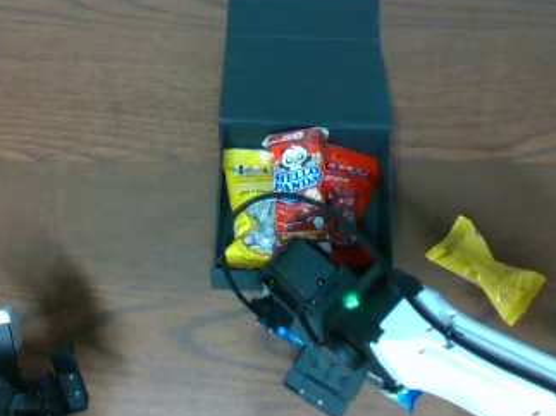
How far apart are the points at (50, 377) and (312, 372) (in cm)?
24.8
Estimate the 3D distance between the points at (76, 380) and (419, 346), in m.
0.334
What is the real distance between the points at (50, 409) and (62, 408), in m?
0.014
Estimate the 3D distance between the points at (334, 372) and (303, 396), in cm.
4.2
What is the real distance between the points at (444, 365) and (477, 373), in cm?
2.5
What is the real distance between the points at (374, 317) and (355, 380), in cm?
19.5
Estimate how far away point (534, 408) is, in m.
0.471
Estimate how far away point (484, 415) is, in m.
0.524
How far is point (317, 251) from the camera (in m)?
0.672
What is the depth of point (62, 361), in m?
0.724
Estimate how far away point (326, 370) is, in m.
0.766
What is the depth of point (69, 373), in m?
0.731
